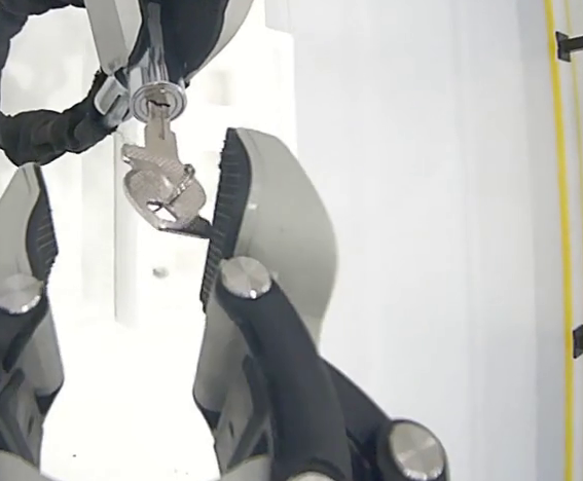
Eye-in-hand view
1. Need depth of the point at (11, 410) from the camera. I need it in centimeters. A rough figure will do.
It's 7 centimeters away.
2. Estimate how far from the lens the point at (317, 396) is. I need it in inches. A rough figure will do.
Close to 3 inches.
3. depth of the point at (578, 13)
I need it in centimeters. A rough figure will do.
The camera is 290 centimeters from the point at (578, 13).
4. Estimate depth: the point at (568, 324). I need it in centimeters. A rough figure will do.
291 centimeters.
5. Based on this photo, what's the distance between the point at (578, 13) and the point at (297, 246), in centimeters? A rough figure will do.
343 centimeters
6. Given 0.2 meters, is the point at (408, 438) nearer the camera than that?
yes
